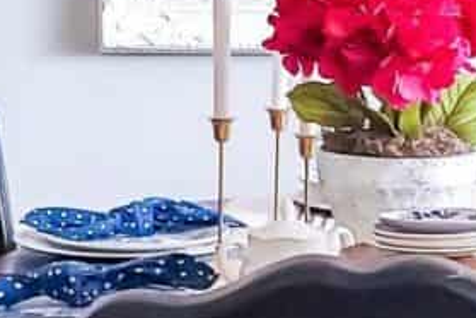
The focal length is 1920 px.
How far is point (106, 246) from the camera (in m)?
2.54
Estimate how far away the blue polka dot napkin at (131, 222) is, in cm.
268.4
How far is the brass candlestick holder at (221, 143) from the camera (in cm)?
225.0
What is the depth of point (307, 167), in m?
2.54
